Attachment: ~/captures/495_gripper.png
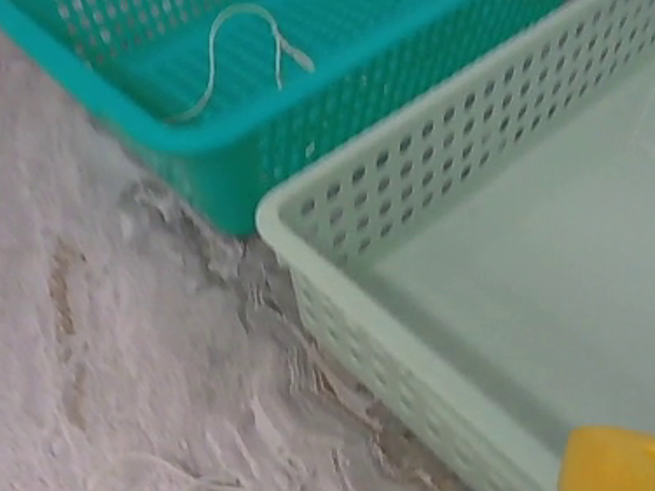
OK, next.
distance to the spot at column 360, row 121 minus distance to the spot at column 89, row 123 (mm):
-92
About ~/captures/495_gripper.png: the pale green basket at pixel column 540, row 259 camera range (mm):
353
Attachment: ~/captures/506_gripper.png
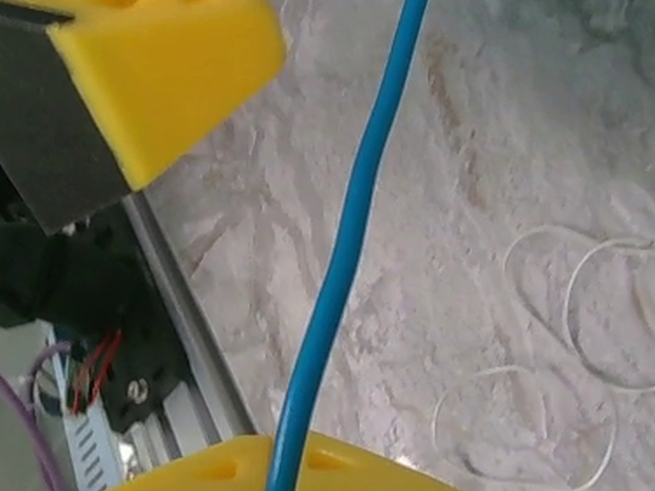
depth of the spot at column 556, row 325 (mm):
296
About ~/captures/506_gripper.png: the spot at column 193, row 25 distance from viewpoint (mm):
115
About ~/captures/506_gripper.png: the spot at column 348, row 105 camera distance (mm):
419
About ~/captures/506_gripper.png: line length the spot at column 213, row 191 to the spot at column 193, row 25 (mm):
361
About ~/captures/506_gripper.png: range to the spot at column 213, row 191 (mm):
471
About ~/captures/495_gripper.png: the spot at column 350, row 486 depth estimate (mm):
285
